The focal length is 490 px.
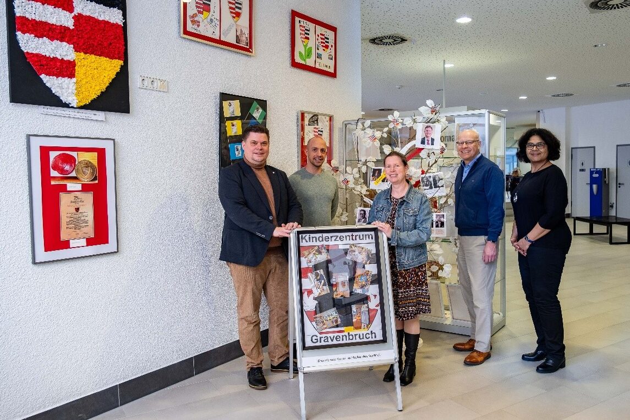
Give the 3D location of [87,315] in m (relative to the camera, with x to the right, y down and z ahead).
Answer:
(-1.22, 0.57, 2.66)

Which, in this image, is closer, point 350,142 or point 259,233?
point 259,233

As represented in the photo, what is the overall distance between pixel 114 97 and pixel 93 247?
83 cm

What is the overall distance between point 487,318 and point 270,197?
1747 millimetres

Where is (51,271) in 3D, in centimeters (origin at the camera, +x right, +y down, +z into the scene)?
(-133, 31, 250)

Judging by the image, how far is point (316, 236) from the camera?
2.86 m

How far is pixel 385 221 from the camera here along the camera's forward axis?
3.05m

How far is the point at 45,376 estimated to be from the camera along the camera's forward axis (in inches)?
99.0

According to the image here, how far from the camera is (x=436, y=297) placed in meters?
4.17

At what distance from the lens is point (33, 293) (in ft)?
8.02

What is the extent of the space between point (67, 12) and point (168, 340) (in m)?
1.94

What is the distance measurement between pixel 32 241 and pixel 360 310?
1.75m

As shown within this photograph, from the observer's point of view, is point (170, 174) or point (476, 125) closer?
point (170, 174)

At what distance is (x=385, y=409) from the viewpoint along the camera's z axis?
2.77 meters

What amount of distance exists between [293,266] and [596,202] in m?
12.6

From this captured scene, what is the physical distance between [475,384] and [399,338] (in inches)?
21.5

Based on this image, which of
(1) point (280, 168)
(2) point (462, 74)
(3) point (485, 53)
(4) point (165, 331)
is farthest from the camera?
(2) point (462, 74)

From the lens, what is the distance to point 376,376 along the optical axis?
3.23 metres

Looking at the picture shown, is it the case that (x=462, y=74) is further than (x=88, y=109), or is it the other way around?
(x=462, y=74)

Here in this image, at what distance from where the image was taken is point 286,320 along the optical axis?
131 inches

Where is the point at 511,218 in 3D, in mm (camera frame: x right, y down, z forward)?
(5106, 228, 12820)

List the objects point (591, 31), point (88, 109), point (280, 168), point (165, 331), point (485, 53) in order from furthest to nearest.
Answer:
point (485, 53)
point (591, 31)
point (280, 168)
point (165, 331)
point (88, 109)

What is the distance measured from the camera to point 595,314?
15.3 feet
